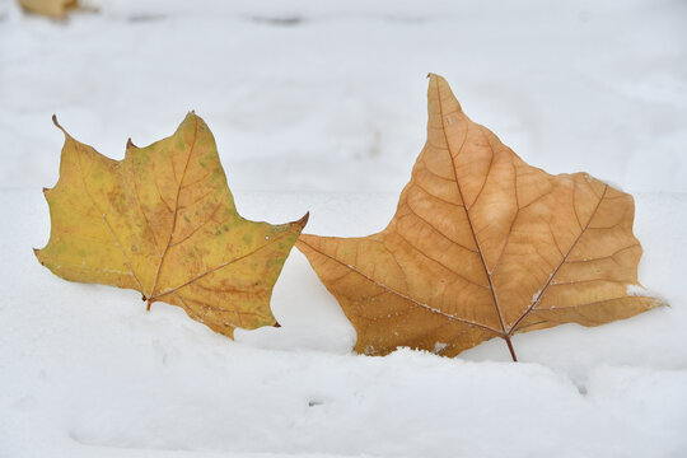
Between pixel (126,135) and the dried leaf fragment at (482,248), the one closer to the camera is the dried leaf fragment at (482,248).
Measured in 3D, the distance from the dried leaf fragment at (482,248) to the yellow maple leaf at (166,229) is 14.2 cm.
The distance from the camera to the yellow maple leaf at (166,229) is 41.8 cm.
